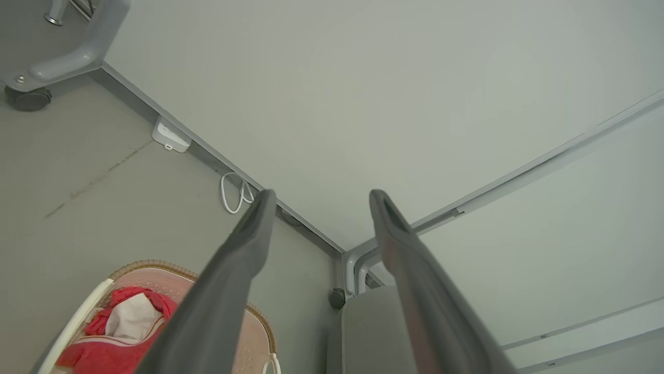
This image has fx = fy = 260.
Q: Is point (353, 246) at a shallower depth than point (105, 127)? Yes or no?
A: No.
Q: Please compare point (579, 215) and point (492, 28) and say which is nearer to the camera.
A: Point (492, 28).
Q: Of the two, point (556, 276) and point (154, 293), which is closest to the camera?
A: Point (154, 293).
